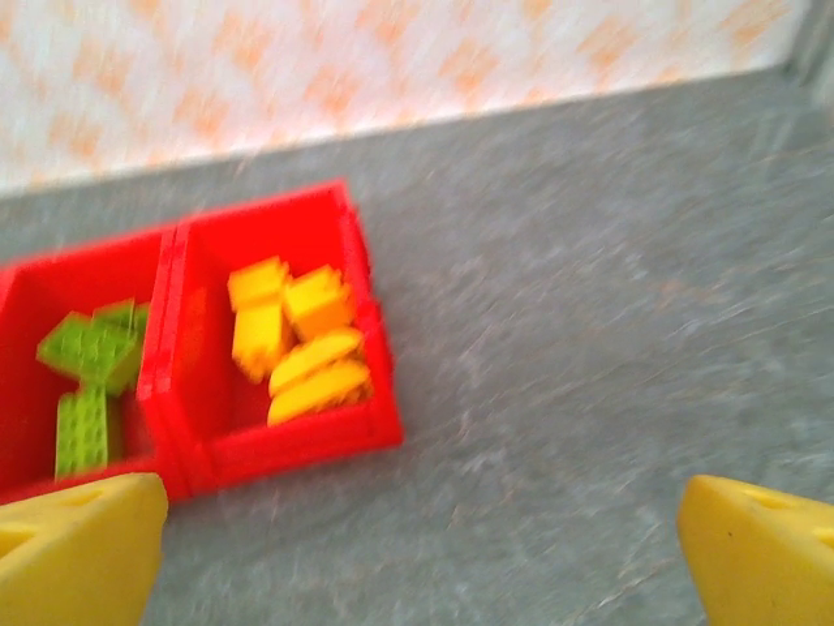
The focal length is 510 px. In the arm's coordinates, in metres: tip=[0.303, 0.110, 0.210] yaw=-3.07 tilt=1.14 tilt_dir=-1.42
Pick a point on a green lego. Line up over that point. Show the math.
Green lego: at (87, 442)
Where the gripper would land: below the picture
Offset right in the picture ~ -0.239 m
Offset up in the picture ~ 0.102 m
Picture right, in the arm's axes = (cos(yaw), sin(yaw)) = (cos(-3.07), sin(-3.07)) = (-0.997, -0.072)
Picture up, in the arm's axes = (-sin(yaw), cos(yaw)) = (0.072, -0.997)
Move = offset right * picture right + offset up * picture up = -0.239 * (-0.997, -0.072) + 0.102 * (0.072, -0.997) = (0.246, -0.084) m
New position = tip + move = (0.303, 0.110) + (0.246, -0.084) = (0.549, 0.026) m
Length of the move = sqrt(0.246**2 + (-0.084)**2) = 0.260 m
Already lined up (within 0.02 m)? 0.260 >= 0.02, so no
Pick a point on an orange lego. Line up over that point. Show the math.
Orange lego: at (258, 283)
Where the gripper would land: below the picture
Offset right in the picture ~ -0.147 m
Offset up in the picture ~ 0.214 m
Picture right, in the arm's axes = (cos(yaw), sin(yaw)) = (cos(-3.07), sin(-3.07)) = (-0.997, -0.072)
Picture up, in the arm's axes = (-sin(yaw), cos(yaw)) = (0.072, -0.997)
Move = offset right * picture right + offset up * picture up = -0.147 * (-0.997, -0.072) + 0.214 * (0.072, -0.997) = (0.162, -0.203) m
New position = tip + move = (0.303, 0.110) + (0.162, -0.203) = (0.465, -0.093) m
Length of the move = sqrt(0.162**2 + (-0.203)**2) = 0.260 m
Already lined up (within 0.02 m)? 0.260 >= 0.02, so no
